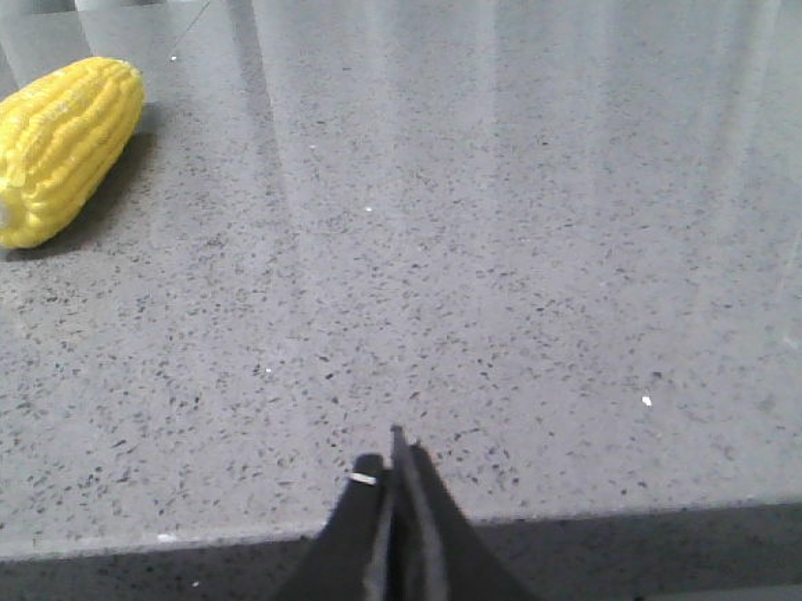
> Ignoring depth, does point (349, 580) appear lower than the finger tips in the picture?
yes
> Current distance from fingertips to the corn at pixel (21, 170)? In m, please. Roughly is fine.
0.22 metres
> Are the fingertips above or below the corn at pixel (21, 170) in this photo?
below
